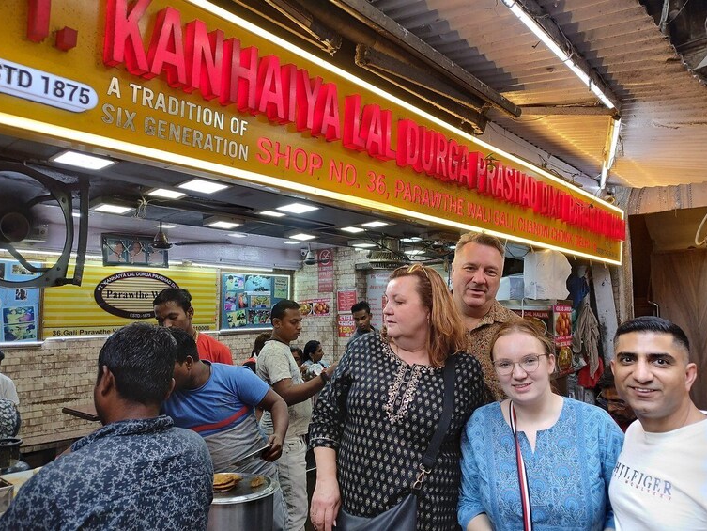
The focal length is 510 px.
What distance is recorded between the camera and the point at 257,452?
2.92 meters

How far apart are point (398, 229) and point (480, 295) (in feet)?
7.74

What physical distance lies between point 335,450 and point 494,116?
4526 millimetres

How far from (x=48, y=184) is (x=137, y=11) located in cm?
103

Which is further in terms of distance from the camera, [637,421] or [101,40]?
[101,40]

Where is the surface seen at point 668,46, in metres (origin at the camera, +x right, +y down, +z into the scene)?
(2.42, -1.68, 3.90)

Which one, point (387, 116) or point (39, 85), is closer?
point (39, 85)

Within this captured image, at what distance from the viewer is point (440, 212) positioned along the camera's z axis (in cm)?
446

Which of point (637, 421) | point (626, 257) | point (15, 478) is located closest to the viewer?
point (637, 421)

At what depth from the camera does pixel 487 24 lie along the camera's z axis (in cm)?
378

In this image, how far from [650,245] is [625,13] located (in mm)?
6108

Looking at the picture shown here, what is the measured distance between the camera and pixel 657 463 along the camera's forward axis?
1.70 m

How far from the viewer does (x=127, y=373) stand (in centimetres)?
173

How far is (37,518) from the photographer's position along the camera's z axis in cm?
145

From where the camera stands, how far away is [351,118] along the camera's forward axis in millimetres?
3623

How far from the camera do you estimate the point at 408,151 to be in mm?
4059

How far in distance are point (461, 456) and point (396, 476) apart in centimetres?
33

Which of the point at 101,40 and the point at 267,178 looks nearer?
the point at 101,40

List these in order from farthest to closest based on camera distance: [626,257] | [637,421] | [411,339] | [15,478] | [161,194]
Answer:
[626,257] > [161,194] > [15,478] > [411,339] > [637,421]

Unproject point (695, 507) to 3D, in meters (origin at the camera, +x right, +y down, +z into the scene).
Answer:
(1.07, 0.76, 1.59)

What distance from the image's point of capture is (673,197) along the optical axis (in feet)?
23.1

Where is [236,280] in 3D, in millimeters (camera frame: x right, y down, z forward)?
(-2186, 280, 9430)

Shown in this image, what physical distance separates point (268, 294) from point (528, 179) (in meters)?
5.88
